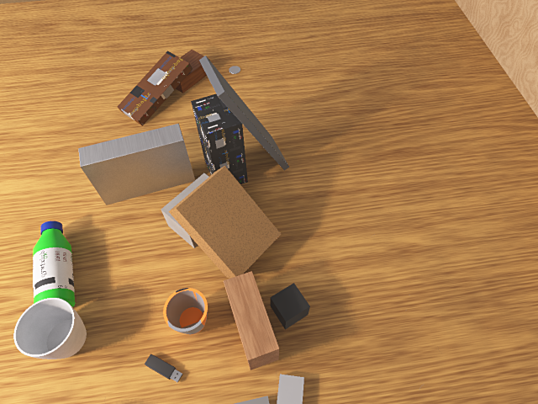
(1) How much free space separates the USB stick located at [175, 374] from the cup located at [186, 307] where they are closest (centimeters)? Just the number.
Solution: 4.1
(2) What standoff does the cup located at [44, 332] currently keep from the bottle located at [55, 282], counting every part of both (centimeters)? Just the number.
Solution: 0.5
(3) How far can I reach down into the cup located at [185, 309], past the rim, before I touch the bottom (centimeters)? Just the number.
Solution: 4.6
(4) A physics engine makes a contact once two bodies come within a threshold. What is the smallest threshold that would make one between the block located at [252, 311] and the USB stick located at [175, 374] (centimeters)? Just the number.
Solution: 8.5
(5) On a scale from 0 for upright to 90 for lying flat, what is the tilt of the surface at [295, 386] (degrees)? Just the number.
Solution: 90
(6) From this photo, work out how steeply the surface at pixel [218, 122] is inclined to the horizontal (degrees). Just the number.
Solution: 0
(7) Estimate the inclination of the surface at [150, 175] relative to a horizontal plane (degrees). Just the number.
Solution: 90
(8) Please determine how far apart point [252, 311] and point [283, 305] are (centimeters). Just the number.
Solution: 5.1
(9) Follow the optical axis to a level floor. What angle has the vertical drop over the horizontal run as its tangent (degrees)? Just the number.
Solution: 57
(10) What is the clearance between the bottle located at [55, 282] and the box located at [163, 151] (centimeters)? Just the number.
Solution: 7.0
